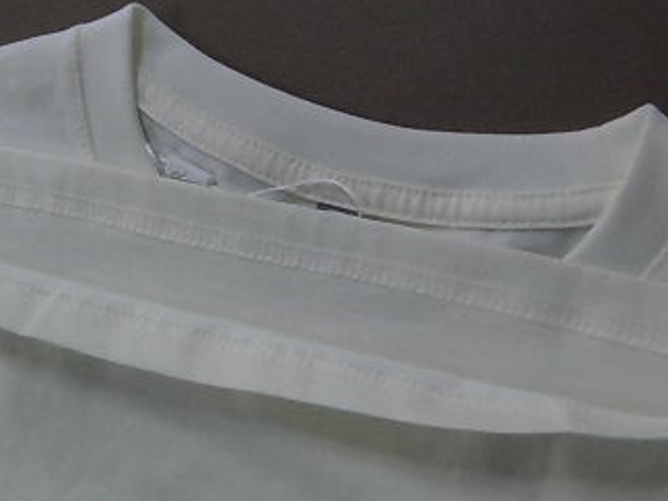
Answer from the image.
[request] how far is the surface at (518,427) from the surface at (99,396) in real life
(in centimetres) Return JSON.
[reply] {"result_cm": 13.8}
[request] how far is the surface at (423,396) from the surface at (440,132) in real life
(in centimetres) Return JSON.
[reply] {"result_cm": 8.0}
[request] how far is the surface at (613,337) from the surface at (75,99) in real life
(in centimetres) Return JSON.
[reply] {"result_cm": 18.8}
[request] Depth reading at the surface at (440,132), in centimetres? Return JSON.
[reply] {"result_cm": 29.2}
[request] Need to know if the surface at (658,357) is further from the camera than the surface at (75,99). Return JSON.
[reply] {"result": false}
